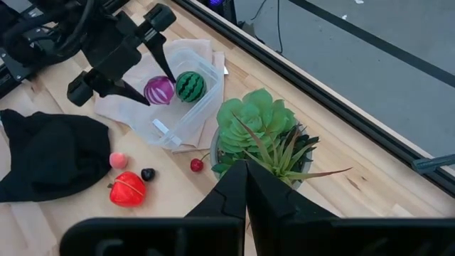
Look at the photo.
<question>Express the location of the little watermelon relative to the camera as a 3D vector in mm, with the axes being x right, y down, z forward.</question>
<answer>[-67, -82, 430]</answer>
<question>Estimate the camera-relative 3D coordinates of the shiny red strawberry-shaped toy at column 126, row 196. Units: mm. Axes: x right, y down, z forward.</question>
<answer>[-164, 108, 380]</answer>
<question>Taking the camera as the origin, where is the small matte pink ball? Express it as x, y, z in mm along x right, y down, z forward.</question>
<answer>[-203, 50, 431]</answer>
